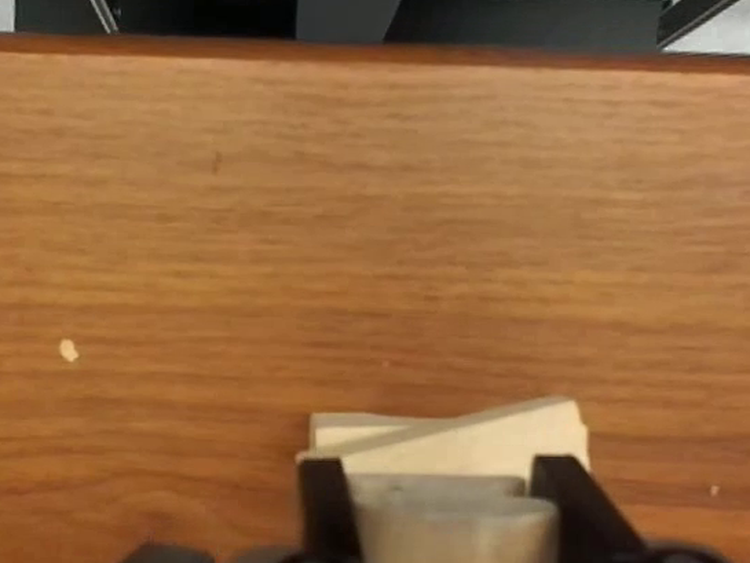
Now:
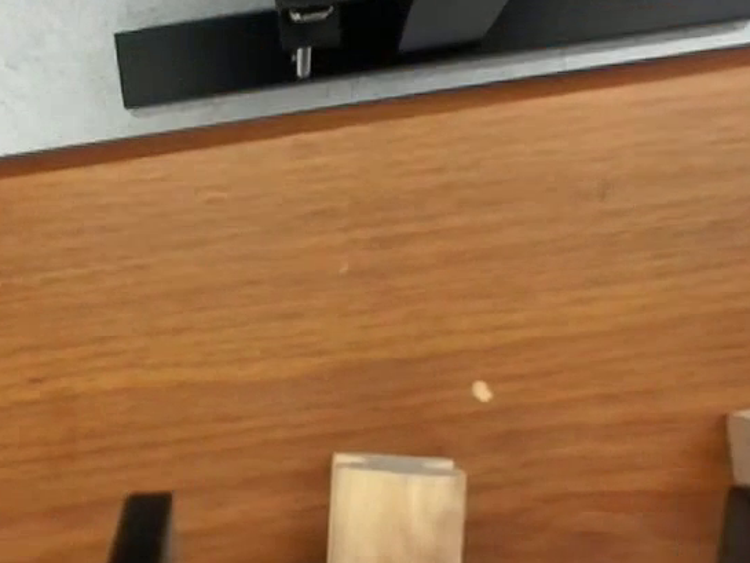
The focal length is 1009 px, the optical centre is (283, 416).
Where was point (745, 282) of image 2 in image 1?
[343, 283]
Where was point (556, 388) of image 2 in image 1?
[143, 360]
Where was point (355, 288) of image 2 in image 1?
out of view
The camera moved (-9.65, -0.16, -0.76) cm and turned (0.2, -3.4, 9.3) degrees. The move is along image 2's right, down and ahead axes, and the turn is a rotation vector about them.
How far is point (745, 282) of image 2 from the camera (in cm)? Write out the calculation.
In image 1: (343, 283)
Lens distortion: small
Corrected for the turn = (343, 283) rotated by (-0.2, 3.4, -9.3) degrees = (381, 273)
Parallax in x = 381 - 745 = -364 px
Pixels from centre = 381 - 283 = 98 px
Depth = (focal length * move right - pixels from centre * move ahead) / parallax = (1009 * (-9.65) - 98 * (-0.76)) / (-364) = (-9736.85 - (-74.48)) / (-364) = -9662.37 / (-364) = 26.5 cm
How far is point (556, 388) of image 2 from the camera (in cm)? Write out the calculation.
In image 1: (143, 360)
Lens distortion: small
Corrected for the turn = (143, 360) rotated by (-0.2, 3.4, -9.3) degrees = (197, 382)
Parallax in x = 197 - 556 = -359 px
Pixels from centre = 197 - 283 = -86 px
Depth = (focal length * move right - pixels from centre * move ahead) / parallax = (1009 * (-9.65) - (-86) * (-0.76)) / (-359) = (-9736.85 - 65.36) / (-359) = -9802.21 / (-359) = 27.3 cm
